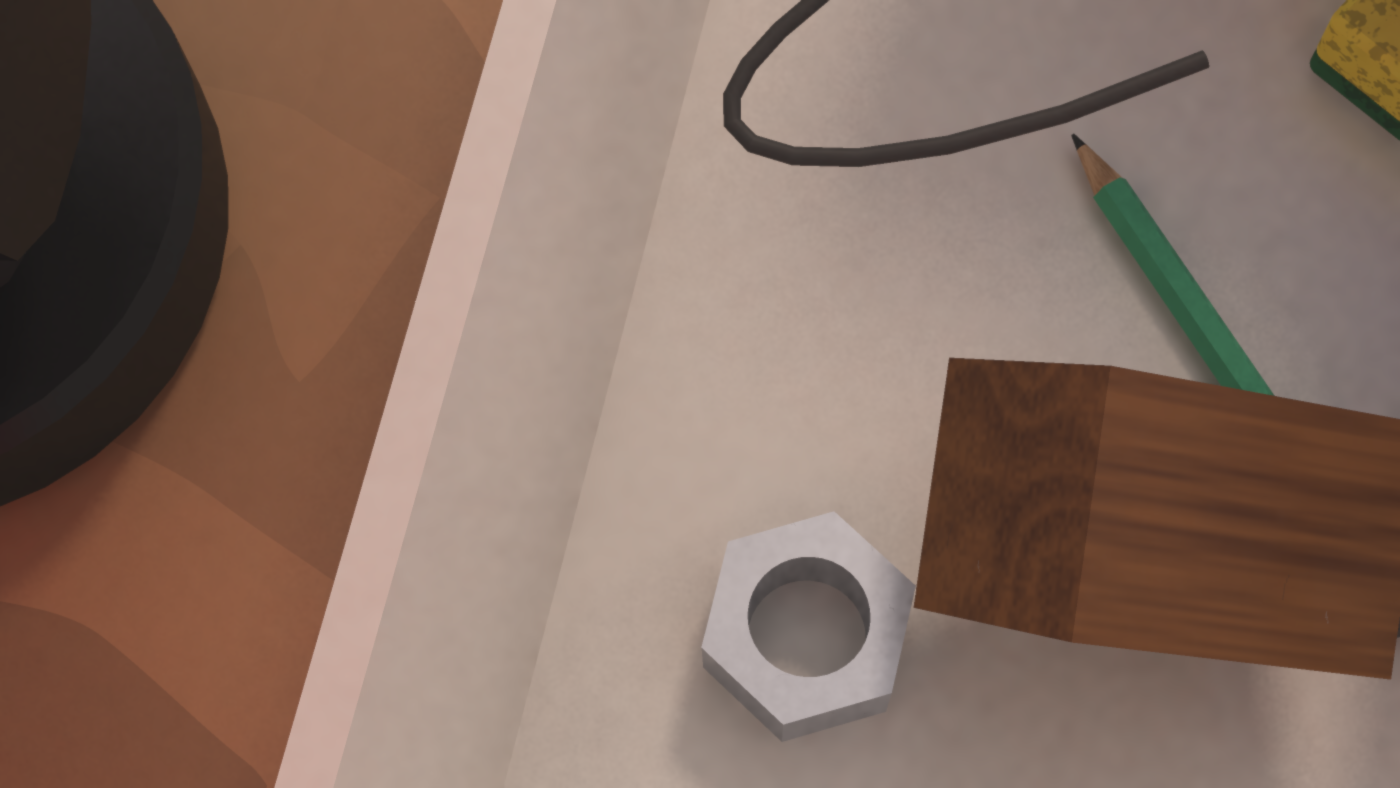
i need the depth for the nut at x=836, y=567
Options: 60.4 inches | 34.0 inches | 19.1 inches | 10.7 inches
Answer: 19.1 inches
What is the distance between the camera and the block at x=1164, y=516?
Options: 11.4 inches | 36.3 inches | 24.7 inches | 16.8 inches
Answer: 16.8 inches
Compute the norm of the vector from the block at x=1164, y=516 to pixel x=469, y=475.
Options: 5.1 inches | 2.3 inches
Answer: 5.1 inches
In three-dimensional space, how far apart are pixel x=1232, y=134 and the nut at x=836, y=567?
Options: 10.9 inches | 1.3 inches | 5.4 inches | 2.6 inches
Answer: 5.4 inches
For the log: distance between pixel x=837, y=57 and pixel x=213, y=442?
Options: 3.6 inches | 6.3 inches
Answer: 6.3 inches
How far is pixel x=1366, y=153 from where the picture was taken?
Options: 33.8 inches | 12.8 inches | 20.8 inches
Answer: 20.8 inches
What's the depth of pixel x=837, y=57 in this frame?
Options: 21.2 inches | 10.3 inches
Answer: 21.2 inches
